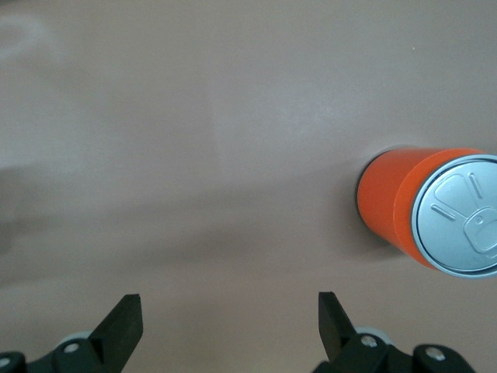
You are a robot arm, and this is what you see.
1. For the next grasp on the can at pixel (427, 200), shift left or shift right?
right
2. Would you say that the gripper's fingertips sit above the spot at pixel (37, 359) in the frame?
yes
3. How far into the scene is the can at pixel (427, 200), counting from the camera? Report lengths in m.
0.384
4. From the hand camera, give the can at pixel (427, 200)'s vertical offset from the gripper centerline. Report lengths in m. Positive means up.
+0.018
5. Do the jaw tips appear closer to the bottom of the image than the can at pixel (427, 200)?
yes
